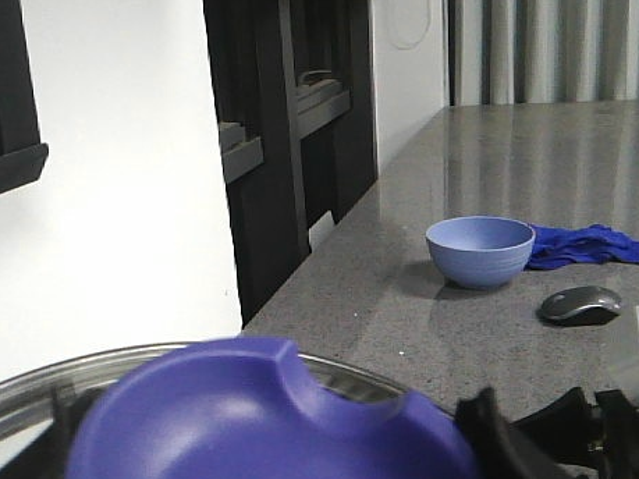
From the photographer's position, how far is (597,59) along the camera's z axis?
242.8cm

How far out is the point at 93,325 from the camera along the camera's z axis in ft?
1.973

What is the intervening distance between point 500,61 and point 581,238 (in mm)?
1634

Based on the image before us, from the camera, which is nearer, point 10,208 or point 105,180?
point 10,208

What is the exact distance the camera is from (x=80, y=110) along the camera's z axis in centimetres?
56.9

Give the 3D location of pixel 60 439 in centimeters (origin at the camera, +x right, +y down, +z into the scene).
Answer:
(-3.4, 2.6, 8.8)

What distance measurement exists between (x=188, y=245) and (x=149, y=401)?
680 millimetres

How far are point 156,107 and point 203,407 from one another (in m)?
0.625

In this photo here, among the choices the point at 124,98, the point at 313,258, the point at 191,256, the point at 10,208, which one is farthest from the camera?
the point at 313,258

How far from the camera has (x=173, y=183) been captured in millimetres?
721

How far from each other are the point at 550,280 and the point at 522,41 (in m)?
1.768

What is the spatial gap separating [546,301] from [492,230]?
0.546ft

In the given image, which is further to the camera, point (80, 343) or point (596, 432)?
point (80, 343)

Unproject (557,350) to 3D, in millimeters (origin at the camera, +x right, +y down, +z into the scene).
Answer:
(270, 126, 793)

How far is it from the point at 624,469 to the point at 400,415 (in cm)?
35.2

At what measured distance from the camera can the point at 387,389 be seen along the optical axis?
0.208 meters

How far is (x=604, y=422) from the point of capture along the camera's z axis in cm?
41.9

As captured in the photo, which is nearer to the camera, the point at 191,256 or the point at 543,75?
the point at 191,256

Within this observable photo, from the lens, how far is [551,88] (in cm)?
251.4

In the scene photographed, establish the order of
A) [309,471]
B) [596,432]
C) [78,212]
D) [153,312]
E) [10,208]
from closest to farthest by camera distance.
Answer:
[309,471], [596,432], [10,208], [78,212], [153,312]

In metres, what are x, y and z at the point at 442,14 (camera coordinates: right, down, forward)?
(0.438, -0.807, 2.494)

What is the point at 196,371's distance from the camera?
96 millimetres

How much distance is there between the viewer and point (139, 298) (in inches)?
26.37
